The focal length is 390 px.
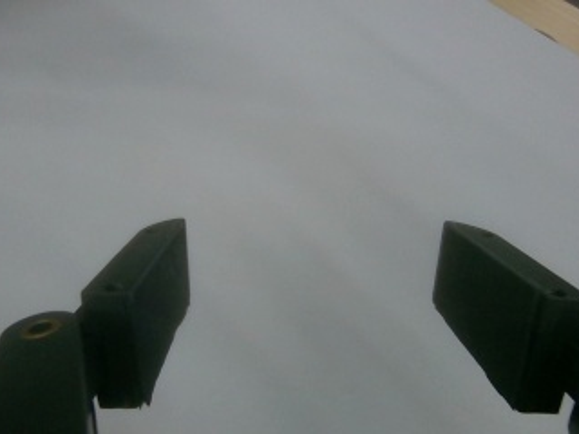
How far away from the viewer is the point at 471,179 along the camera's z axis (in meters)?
0.265

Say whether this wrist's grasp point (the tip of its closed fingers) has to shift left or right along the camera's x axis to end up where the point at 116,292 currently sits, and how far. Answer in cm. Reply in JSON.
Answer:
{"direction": "left", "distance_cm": 3.5}

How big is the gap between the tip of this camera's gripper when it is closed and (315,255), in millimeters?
119

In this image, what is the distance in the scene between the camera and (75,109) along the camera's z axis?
0.847 feet

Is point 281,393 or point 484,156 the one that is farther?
point 484,156

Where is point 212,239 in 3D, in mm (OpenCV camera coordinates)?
(-45, 13, 228)

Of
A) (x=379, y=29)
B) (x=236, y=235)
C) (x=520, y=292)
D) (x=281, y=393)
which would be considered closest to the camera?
(x=520, y=292)

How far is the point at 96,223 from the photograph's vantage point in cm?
22.5

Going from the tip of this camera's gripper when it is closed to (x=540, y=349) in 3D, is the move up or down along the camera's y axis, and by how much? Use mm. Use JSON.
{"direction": "down", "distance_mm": 17}

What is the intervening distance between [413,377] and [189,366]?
0.116m

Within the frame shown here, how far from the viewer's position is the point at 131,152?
0.813ft

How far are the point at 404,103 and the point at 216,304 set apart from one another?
7.70 inches

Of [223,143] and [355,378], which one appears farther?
[223,143]

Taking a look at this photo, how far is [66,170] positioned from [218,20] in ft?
0.549

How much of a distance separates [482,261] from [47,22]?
34.3cm

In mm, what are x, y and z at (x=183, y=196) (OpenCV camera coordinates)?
(-65, -13, 238)

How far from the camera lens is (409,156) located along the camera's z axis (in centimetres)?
26.9

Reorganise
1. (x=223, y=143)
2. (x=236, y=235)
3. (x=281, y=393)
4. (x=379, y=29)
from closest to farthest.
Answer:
(x=281, y=393) < (x=236, y=235) < (x=223, y=143) < (x=379, y=29)

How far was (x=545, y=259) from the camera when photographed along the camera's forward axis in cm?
24.5

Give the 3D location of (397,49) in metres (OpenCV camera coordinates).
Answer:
(0.085, -0.133, 0.314)

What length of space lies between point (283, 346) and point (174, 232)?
13.4 centimetres

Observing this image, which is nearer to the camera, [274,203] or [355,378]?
[355,378]

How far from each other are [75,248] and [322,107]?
0.184 m

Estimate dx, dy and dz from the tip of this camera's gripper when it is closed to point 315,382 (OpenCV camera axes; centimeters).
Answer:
(0.8, 7.8, 8.8)

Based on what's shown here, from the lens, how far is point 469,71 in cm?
31.2

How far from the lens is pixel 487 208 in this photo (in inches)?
10.10

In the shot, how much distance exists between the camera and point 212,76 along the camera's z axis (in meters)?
0.283
